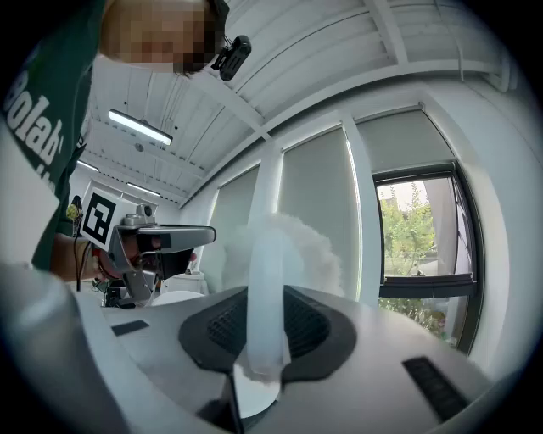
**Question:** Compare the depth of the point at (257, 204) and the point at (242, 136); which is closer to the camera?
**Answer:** the point at (257, 204)

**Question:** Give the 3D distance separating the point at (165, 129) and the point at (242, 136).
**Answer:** 1.37 m

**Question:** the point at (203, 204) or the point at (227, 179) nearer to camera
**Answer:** the point at (227, 179)

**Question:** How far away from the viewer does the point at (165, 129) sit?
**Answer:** 1.49 m

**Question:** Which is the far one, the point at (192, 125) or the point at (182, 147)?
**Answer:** the point at (182, 147)

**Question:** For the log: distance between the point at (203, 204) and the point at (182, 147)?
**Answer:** 1.29 m

